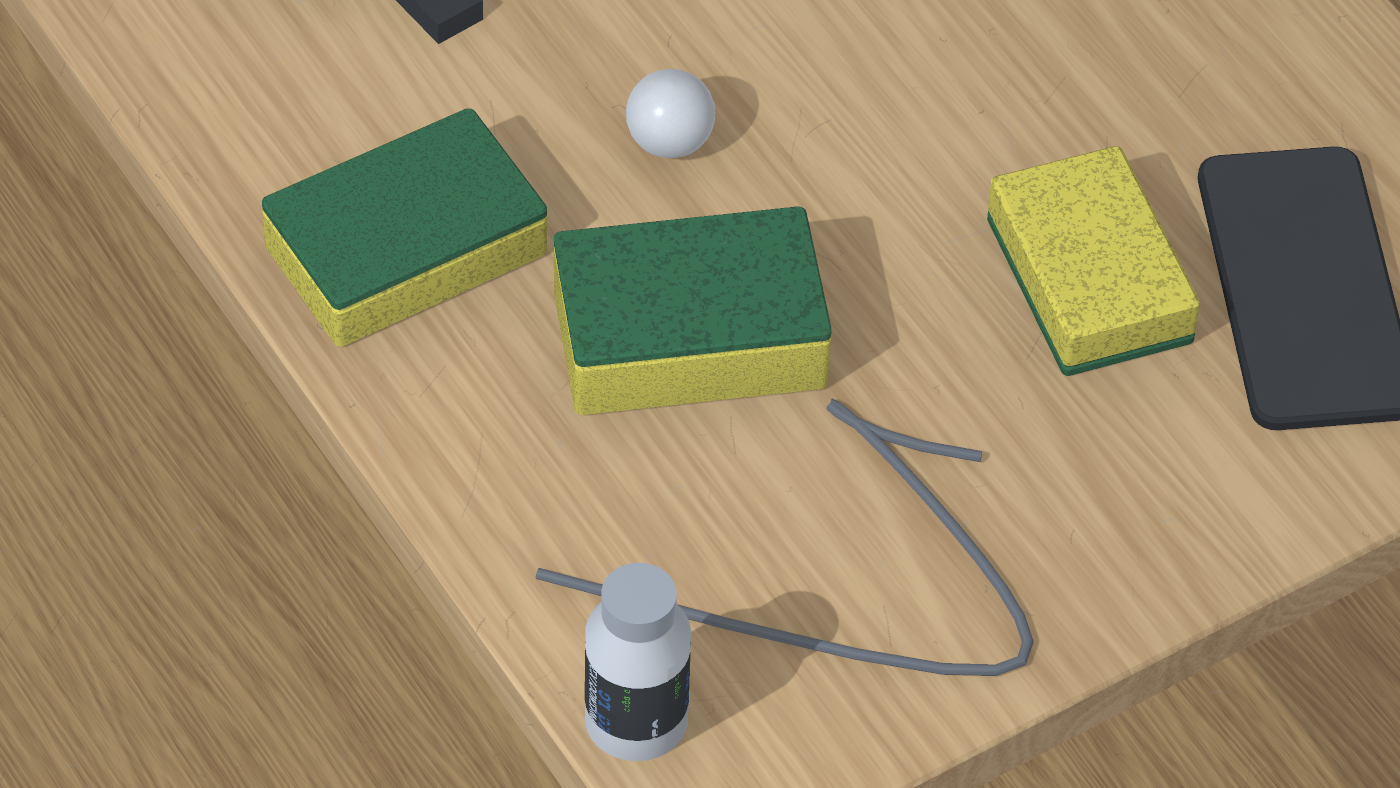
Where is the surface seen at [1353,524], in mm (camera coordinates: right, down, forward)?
(278, 55, 2190)

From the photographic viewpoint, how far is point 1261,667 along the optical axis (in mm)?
3133

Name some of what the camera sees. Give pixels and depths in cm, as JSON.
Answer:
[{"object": "bottle", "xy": [637, 665], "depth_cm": 205.8}]

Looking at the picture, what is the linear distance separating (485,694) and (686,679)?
1.032m

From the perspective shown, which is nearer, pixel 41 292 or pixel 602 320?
pixel 602 320

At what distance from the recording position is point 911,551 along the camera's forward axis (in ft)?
7.142

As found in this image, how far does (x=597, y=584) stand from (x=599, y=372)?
0.315ft

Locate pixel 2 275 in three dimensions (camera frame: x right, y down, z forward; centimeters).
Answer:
(-44.7, -7.6, 329.8)

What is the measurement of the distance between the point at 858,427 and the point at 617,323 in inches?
4.46

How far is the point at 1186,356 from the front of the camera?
224.4 centimetres

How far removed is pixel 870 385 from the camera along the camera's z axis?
2230 mm

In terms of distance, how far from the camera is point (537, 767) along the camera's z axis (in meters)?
3.077

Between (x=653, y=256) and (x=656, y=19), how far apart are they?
0.582ft

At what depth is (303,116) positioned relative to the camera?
231.7 centimetres

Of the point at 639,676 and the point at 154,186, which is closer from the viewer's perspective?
the point at 639,676

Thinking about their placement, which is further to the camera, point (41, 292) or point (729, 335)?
point (41, 292)

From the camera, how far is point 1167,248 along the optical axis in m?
2.243

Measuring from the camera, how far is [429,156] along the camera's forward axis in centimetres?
226.2
